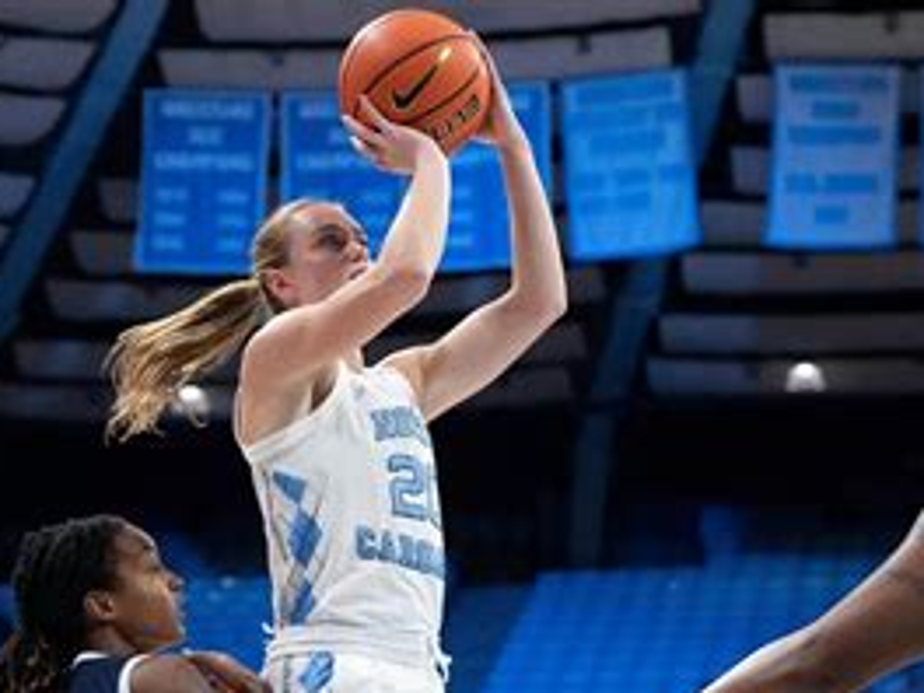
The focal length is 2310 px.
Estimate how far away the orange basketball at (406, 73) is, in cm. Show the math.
Endpoints: (337, 84), (493, 85)
Actual size ≈ 30.6 cm
Size in pixels = √((493 - 337)² + (85 - 84)²) = 156 px
Depth = focal length × actual size / size in pixels = 2310 × 30.6 / 156 = 453.1 cm
